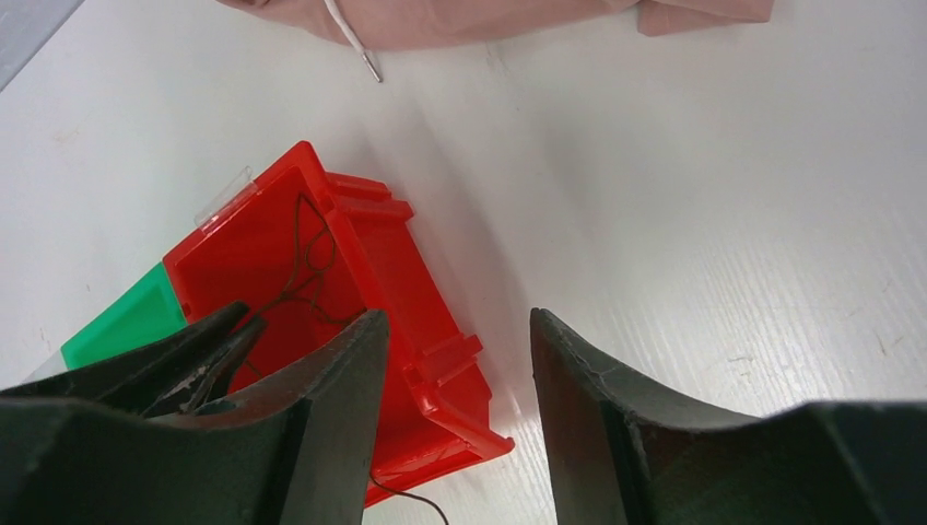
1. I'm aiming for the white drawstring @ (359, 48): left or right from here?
left
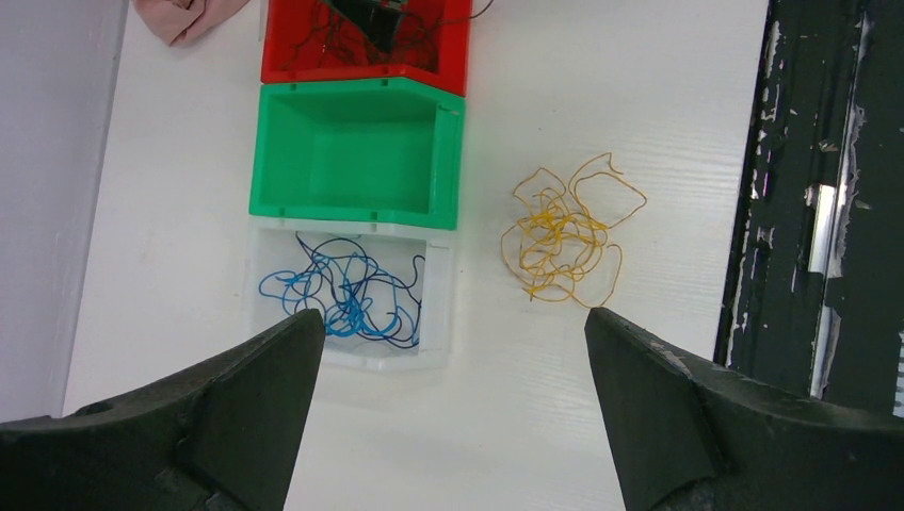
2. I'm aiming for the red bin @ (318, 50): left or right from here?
left
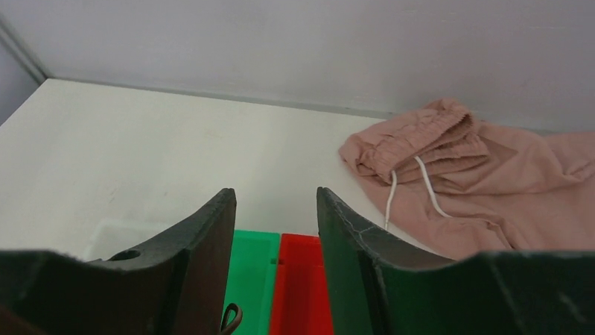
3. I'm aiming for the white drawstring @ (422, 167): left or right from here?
right
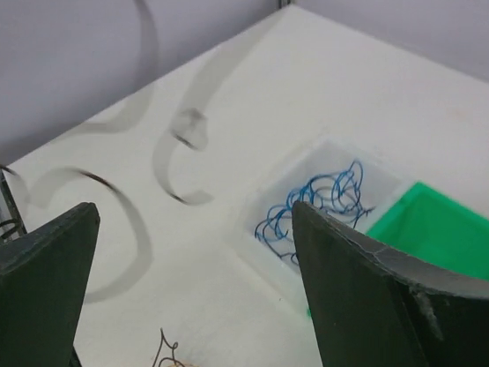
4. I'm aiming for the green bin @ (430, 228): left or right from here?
right
